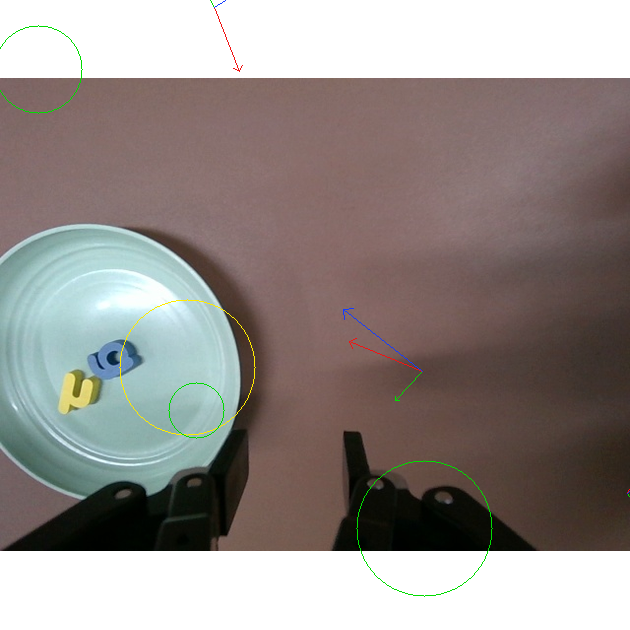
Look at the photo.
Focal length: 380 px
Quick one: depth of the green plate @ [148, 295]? 274 mm
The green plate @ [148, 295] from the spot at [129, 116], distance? 124 mm
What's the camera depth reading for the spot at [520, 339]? 269 mm
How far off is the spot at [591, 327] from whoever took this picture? 265 mm
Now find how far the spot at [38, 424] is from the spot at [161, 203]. 194 mm
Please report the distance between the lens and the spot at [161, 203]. 269 mm
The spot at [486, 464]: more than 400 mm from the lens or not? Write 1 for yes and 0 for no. 0
